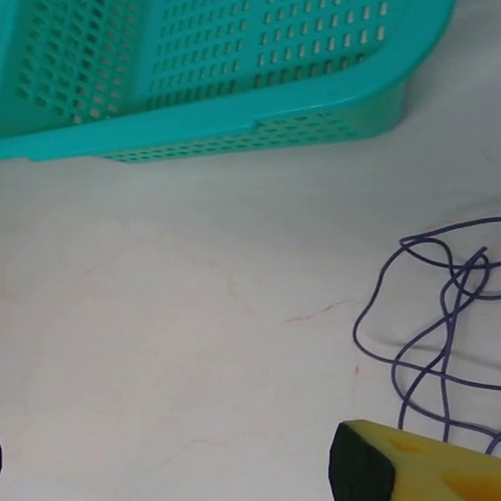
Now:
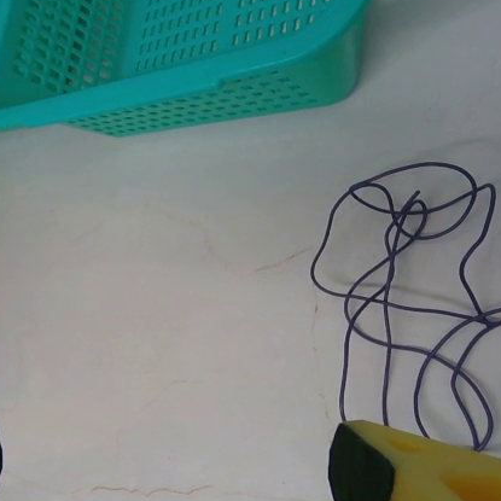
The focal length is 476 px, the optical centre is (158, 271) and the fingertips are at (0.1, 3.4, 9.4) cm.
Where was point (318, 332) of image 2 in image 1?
[360, 399]
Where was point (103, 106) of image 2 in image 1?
[114, 143]
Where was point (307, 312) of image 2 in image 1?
[346, 373]
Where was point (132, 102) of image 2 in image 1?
[149, 141]
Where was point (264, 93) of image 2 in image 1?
[299, 127]
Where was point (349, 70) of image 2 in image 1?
[398, 103]
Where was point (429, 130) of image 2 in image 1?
[493, 174]
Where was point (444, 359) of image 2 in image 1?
out of view
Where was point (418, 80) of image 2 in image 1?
[477, 114]
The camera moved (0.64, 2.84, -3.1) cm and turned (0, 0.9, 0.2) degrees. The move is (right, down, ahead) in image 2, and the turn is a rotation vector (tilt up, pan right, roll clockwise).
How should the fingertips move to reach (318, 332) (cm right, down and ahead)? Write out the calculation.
Match in image 1: (360, 399)
Lens distortion: small
Corrected for the turn = (360, 399) rotated by (0, -0.9, -0.2) degrees = (352, 397)
Parallax in y = 397 - 332 = 65 px
Pixels from centre = 397 - 271 = 126 px
Depth = (focal length · move down - pixels from centre · move ahead) / parallax = (476 · 2.84 - 126 · (-3.1)) / 65 = (1351.84 - (-390.6)) / 65 = 1742.44 / 65 = 26.8 cm
Right of the camera = (x - centre x) · depth / focal length = (318 - 158) · 26.8 / 476 = 9.0 cm
Down from the camera = (y - centre y) · depth / focal length = (332 - 271) · 26.8 / 476 = 3.4 cm
From the fingertips = (right, down, depth) - fingertips = (9.0, 3.4, 26.8) - (0.1, 3.4, 9.4) = (8.9, 0.0, 17.4) cm
Is that point where the fingertips would close? no
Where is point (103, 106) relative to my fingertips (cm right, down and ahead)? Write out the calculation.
Match in image 1: (114, 143)
Lens distortion: small
Corrected for the turn = (114, 143) rotated by (0, -0.9, -0.2) degrees = (106, 143)
Parallax in y = 143 - 106 = 37 px
Pixels from centre = 143 - 271 = -128 px
Depth = (focal length · move down - pixels from centre · move ahead) / parallax = (476 · 2.84 - (-128) · (-3.1)) / 37 = (1351.84 - 396.8) / 37 = 955.04 / 37 = 25.8 cm
Right of the camera = (x - centre x) · depth / focal length = (103 - 158) · 25.8 / 476 = -3.0 cm
Down from the camera = (y - centre y) · depth / focal length = (106 - 271) · 25.8 / 476 = -8.9 cm
From the fingertips = (right, down, depth) - fingertips = (-3.0, -8.9, 25.8) - (0.1, 3.4, 9.4) = (-3.1, -12.3, 16.4) cm
Is that point where the fingertips would close? no
